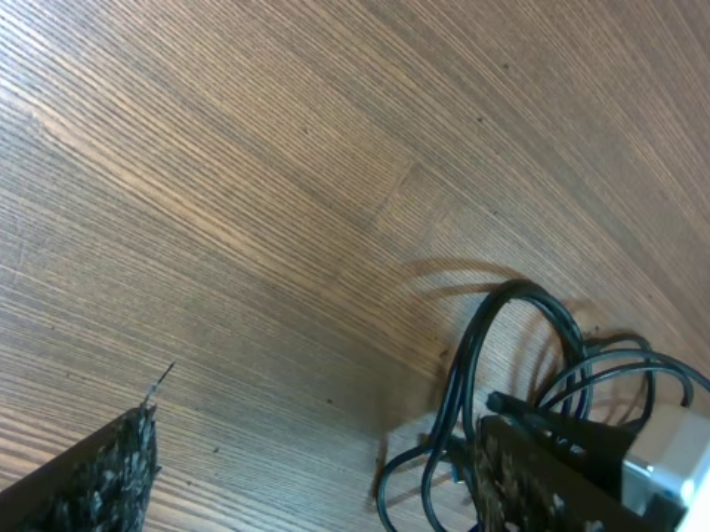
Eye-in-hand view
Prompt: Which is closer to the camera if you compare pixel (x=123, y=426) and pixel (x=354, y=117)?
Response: pixel (x=123, y=426)

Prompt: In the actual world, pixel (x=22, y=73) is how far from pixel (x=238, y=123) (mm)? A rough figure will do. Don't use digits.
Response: ninety-two millimetres

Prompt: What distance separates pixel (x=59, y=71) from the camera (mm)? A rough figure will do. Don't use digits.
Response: one hundred ninety-four millimetres

